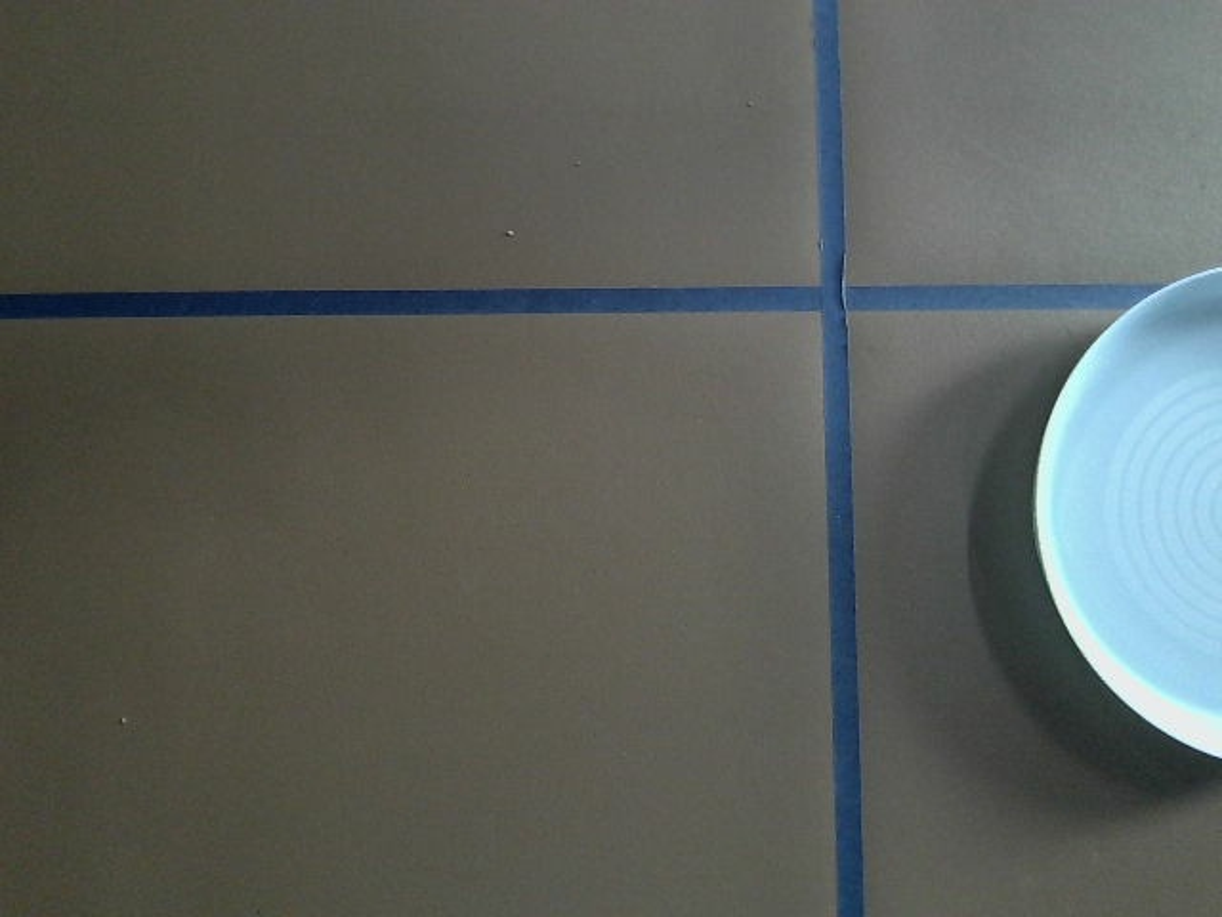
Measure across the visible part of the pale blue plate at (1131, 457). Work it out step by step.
True size: about 14.4 cm
Edge pixels: (1128, 312), (1128, 702)
Size in pixels = 702 - 312 = 390 px
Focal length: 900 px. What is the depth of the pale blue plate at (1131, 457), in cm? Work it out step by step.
Depth = focal length * true size / size in pixels = 900 * 14.4 / 390 = 33.2 cm
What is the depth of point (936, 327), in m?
0.35
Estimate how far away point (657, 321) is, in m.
0.35
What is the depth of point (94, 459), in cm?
35.1
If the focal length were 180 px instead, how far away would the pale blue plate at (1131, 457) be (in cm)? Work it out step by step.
Depth = focal length * true size / size in pixels = 180 * 14.4 / 390 = 6.6 cm
